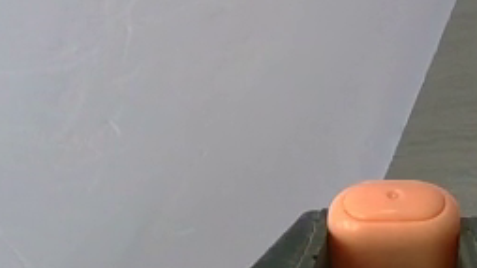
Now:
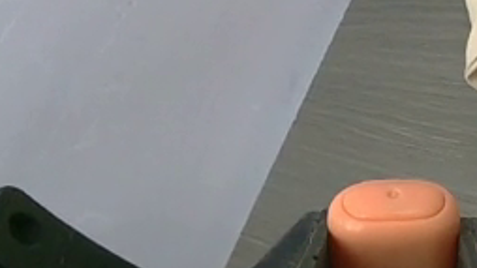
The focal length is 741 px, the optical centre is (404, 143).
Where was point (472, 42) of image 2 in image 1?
out of view
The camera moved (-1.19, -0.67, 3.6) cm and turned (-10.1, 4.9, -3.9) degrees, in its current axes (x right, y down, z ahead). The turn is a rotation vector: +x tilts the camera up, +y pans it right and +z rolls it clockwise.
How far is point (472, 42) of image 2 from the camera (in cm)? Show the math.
Match in image 1: out of view, so can't triangulate
Depth by eye ≈ 50.2 cm
